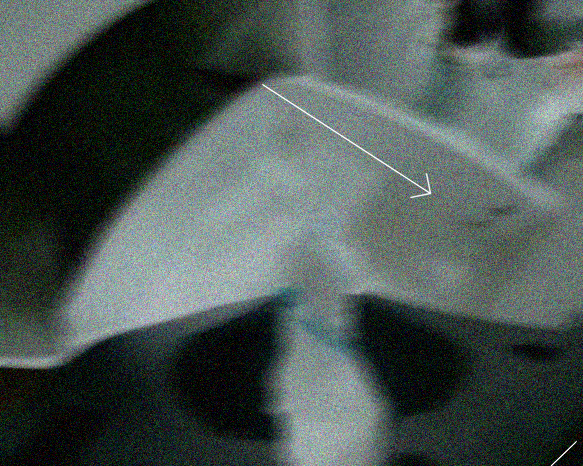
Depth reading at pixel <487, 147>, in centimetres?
52.5 centimetres
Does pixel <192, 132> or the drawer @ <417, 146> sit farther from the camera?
Pixel <192, 132>
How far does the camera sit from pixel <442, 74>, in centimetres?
67.2 centimetres
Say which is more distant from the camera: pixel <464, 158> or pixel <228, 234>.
Pixel <228, 234>
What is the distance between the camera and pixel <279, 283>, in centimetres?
18.8 centimetres
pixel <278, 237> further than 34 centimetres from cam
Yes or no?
No
